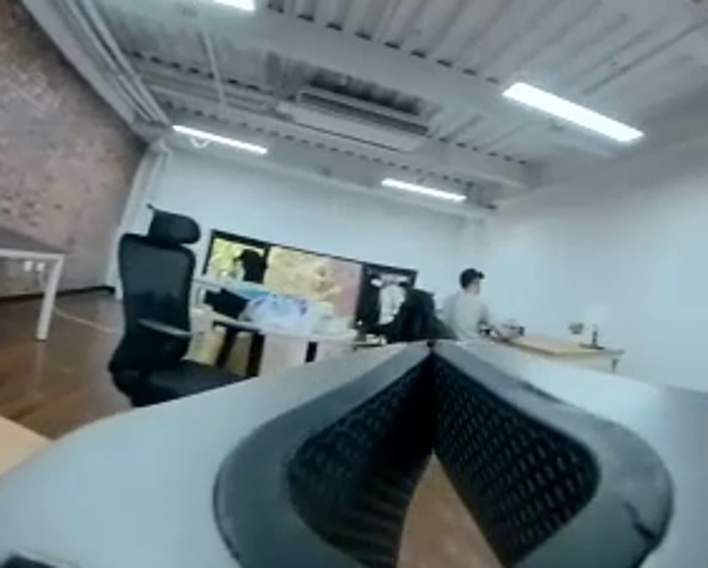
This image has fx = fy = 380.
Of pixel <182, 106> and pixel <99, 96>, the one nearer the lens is pixel <99, 96>.
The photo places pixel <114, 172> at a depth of 4.6 meters.
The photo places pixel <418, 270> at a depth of 5.6 meters.
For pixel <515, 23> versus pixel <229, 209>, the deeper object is pixel <229, 209>.
